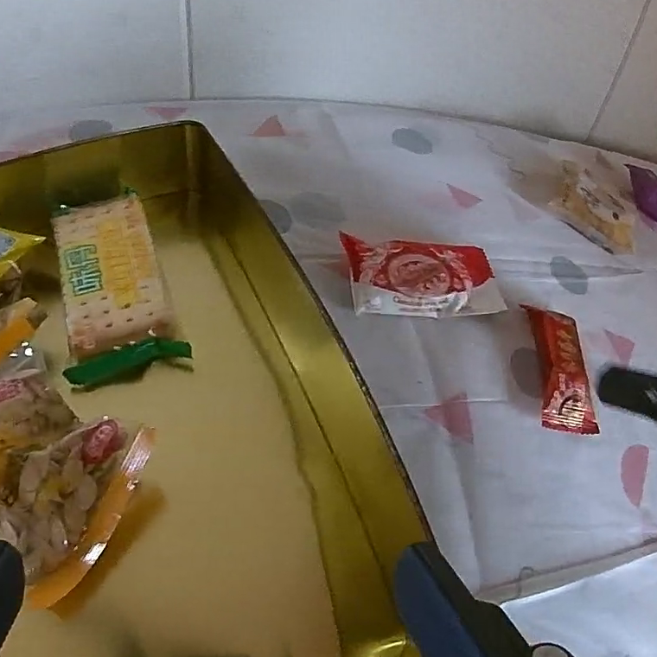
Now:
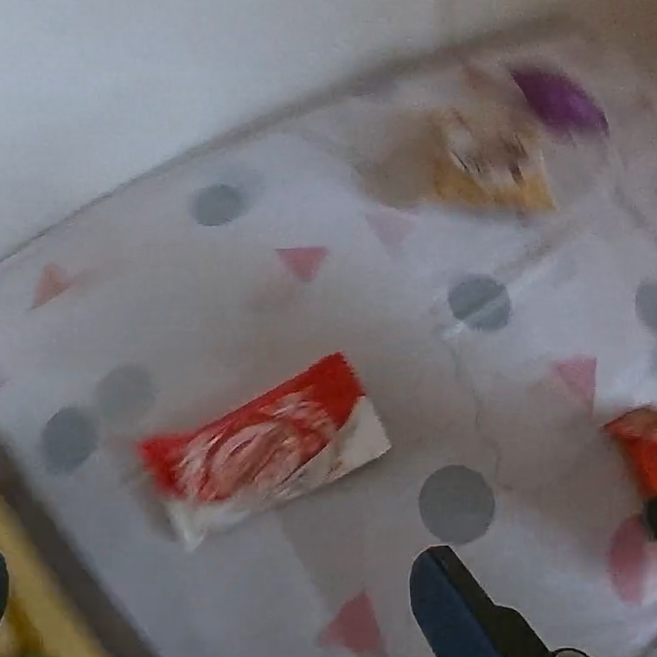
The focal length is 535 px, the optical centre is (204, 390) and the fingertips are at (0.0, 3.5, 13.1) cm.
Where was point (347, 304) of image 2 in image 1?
[484, 233]
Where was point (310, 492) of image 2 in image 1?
[441, 318]
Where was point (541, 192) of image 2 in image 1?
[627, 235]
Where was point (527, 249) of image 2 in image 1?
[607, 265]
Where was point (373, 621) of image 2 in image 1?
[466, 416]
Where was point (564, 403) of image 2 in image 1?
[608, 354]
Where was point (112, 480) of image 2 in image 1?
[304, 252]
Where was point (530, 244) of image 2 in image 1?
[609, 264]
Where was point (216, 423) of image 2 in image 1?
[398, 242]
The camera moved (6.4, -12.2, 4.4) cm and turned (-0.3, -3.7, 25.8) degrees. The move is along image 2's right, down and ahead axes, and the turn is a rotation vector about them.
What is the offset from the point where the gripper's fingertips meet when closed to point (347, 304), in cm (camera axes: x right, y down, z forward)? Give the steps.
In image 1: (484, 233)
Lens distortion: too large to triangulate
Depth by eye: about 21.4 cm
Right of the camera: about 5.9 cm
Down from the camera: about -3.5 cm
From the fingertips = (right, down, depth) - fingertips = (5.9, -3.5, 21.4) - (0.0, 3.5, 13.1) = (5.9, -7.0, 8.3) cm
Would closing now pinch that exact spot? no
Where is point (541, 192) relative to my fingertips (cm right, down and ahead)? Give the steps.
In image 1: (627, 235)
Lens distortion: too large to triangulate
Depth by eye: about 20.5 cm
Right of the camera: about 16.1 cm
Down from the camera: about -9.4 cm
From the fingertips = (right, down, depth) - fingertips = (16.1, -9.4, 20.5) - (0.0, 3.5, 13.1) = (16.1, -12.9, 7.4) cm
Would closing now pinch that exact spot? no
